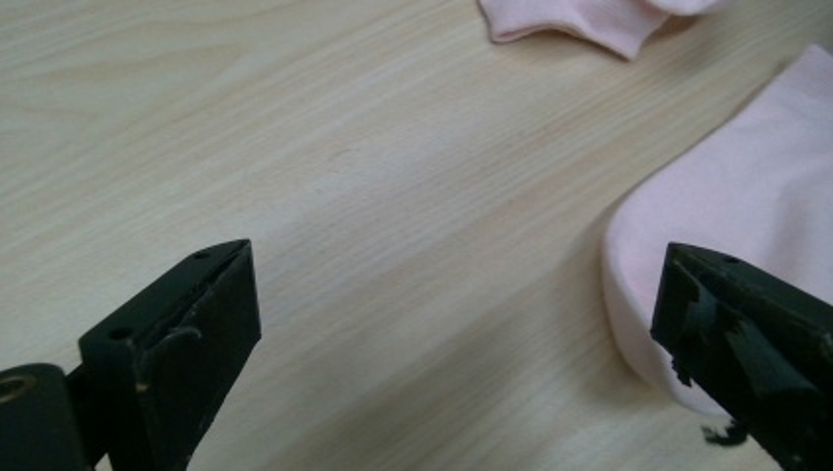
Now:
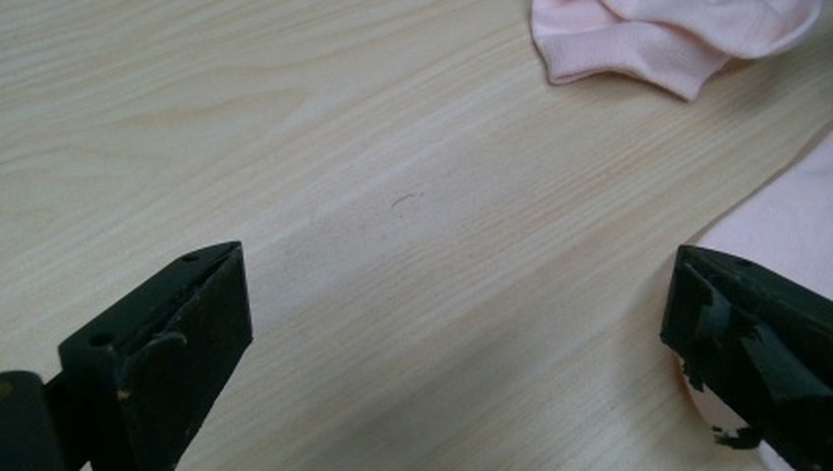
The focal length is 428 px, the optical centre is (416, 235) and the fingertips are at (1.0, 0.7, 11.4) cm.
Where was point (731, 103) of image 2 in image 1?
[671, 63]
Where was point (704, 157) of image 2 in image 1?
[642, 115]
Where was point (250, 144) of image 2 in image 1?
[182, 99]
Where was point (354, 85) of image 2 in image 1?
[292, 41]
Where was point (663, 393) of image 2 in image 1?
[591, 340]
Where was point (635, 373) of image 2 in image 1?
[565, 322]
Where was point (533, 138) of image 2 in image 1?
[473, 95]
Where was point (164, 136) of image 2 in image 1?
[90, 91]
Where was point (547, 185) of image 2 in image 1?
[485, 141]
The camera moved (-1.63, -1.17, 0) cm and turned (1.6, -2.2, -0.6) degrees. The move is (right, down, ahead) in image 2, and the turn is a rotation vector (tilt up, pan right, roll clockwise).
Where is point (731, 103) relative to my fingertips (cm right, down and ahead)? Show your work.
Same point in image 1: (671, 63)
Lens distortion: small
With the camera's turn undone = (671, 63) rotated by (-1.6, 2.2, 0.6) degrees = (693, 76)
Disparity in x = 693 − 731 = -38 px
Pixels from centre = 693 − 416 = 277 px
Depth = (focal length × move right − pixels from centre × move ahead) ÷ disparity = (428 × (-1.63) − 277 × 0) ÷ (-38) = (-697.64 − 0) ÷ (-38) = -697.64 ÷ (-38) = 18.4 cm
Right of the camera ≈ 13.7 cm
Down from the camera ≈ -5.8 cm
Offset = (right, down, depth) − fingertips = (13.7, -5.8, 18.4) − (1.0, 0.7, 11.4) = (12.7, -6.5, 7.0) cm
Would the fingertips close on that exact spot? no
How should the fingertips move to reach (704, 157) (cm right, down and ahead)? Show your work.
Same point in image 1: (642, 115)
Lens distortion: small
With the camera's turn undone = (642, 115) rotated by (-1.6, 2.2, 0.6) degrees = (663, 128)
Disparity in x = 663 − 704 = -41 px
Pixels from centre = 663 − 416 = 247 px
Depth = (focal length × move right − pixels from centre × move ahead) ÷ disparity = (428 × (-1.63) − 247 × 0) ÷ (-41) = (-697.64 − 0) ÷ (-41) = -697.64 ÷ (-41) = 17.0 cm
Right of the camera = (x − centre x) × depth ÷ focal length = (704 − 416) × 17.0 ÷ 428 = 11.4 cm
Down from the camera = (y − centre y) × depth ÷ focal length = (157 − 235) × 17.0 ÷ 428 = -3.1 cm
Offset = (right, down, depth) − fingertips = (11.4, -3.1, 17.0) − (1.0, 0.7, 11.4) = (10.4, -3.8, 5.6) cm
Would the fingertips close on that exact spot? no
